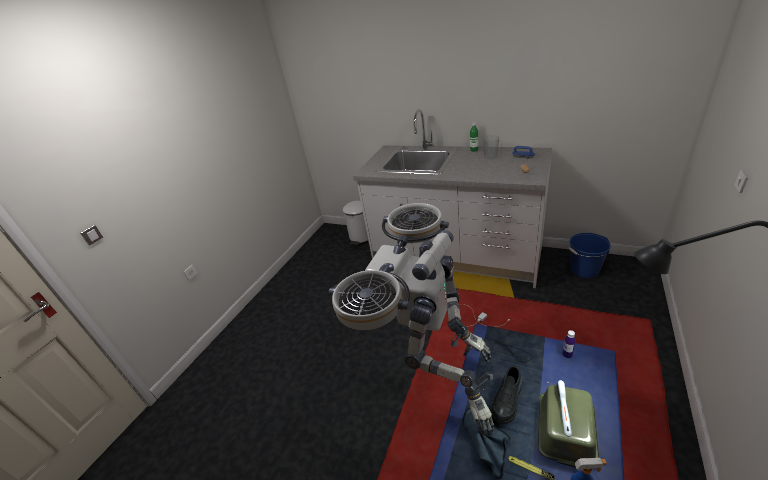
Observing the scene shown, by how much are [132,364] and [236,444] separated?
861 mm

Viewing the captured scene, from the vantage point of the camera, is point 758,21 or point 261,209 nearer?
point 758,21

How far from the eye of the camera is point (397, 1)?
2.75 metres

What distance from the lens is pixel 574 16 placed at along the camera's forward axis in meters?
2.40

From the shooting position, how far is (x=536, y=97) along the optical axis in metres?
2.75

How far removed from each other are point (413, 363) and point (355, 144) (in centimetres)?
233.0

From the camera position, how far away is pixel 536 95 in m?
2.74

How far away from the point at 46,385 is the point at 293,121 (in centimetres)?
265.1

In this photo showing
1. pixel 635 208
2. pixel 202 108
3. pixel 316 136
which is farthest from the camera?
pixel 316 136

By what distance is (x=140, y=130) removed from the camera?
2337 mm

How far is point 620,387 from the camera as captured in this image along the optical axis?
222.1 centimetres

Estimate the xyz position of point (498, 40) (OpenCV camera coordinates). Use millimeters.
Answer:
(787, -1371, 2641)

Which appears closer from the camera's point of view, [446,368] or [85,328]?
[446,368]

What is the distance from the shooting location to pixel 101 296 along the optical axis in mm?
2237

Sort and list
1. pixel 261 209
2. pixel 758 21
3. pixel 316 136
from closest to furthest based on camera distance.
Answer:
pixel 758 21, pixel 261 209, pixel 316 136

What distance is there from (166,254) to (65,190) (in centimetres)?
70.5

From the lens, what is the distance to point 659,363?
90.92 inches

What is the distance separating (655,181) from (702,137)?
1.327 ft

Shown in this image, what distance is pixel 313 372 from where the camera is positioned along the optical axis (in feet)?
8.62

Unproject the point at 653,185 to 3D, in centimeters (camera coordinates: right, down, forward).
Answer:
(194.9, -39.4, 277.9)

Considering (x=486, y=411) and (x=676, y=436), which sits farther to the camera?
(x=676, y=436)

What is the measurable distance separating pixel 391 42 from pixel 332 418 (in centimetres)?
267.7

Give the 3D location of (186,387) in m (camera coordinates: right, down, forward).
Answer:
(-1.375, 1.027, 2.676)
